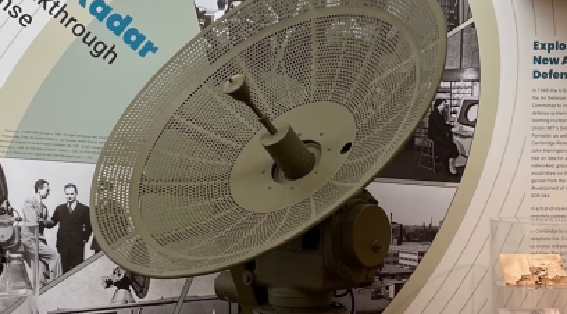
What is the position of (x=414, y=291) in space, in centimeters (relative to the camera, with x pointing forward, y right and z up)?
(576, 78, -80)

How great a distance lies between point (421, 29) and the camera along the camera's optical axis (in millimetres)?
4146

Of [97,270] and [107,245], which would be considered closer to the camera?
[107,245]

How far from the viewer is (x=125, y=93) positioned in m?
5.62

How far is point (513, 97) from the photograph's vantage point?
5.82 m

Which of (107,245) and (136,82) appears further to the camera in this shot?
(136,82)

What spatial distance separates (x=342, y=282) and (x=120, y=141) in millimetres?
1361

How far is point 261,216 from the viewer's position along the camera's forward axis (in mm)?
4111

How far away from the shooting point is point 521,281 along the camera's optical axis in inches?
213

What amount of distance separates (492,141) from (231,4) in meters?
1.74

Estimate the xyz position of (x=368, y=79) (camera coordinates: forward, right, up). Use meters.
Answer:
(4.32, 0.38, 0.34)

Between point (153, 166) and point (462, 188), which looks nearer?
point (153, 166)

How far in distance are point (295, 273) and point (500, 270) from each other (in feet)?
5.49

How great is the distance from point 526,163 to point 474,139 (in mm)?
342

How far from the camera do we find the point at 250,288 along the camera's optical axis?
4.65 meters

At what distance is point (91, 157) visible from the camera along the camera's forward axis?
5.54 metres

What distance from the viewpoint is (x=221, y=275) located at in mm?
4819

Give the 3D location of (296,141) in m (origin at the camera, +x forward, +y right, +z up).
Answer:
(4.18, 0.06, 0.07)

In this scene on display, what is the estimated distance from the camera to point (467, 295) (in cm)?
580

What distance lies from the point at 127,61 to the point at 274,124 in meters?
1.65

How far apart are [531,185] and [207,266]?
8.88 ft
